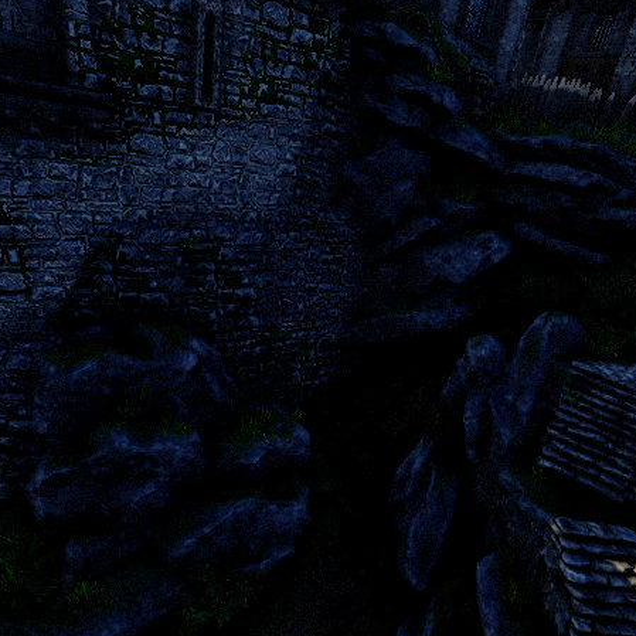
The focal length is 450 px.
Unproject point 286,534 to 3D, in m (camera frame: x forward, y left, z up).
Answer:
(13.08, 0.94, -6.53)

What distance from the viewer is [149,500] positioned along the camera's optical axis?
11.3 meters

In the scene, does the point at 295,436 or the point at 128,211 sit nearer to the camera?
the point at 128,211

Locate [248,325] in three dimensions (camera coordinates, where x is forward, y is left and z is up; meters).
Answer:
(15.41, 2.36, -0.30)

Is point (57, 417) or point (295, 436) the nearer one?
point (57, 417)

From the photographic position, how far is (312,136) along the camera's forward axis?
15.1 metres

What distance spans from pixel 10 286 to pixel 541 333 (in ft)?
50.4

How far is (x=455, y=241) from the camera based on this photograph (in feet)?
55.3

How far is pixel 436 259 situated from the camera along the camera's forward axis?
17.1 metres

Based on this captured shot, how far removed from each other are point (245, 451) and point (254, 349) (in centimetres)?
389

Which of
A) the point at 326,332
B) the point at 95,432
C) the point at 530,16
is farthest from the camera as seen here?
the point at 530,16

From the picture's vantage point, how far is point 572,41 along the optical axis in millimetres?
23464

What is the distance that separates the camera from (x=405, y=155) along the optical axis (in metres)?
16.4

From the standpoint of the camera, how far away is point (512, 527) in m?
12.3

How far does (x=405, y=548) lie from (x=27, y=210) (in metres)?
13.8

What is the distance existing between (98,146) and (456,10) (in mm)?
13038

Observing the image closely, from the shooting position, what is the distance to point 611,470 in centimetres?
1211

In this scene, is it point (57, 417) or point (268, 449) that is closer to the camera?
point (57, 417)

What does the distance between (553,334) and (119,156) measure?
45.7ft

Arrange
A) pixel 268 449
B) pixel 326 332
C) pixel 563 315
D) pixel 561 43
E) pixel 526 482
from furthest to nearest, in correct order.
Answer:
pixel 561 43 > pixel 326 332 > pixel 563 315 > pixel 268 449 > pixel 526 482

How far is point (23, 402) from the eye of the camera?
11841 mm

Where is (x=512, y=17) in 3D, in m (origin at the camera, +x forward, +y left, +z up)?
(18.34, -7.40, 11.36)

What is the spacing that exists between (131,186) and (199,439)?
7057 millimetres
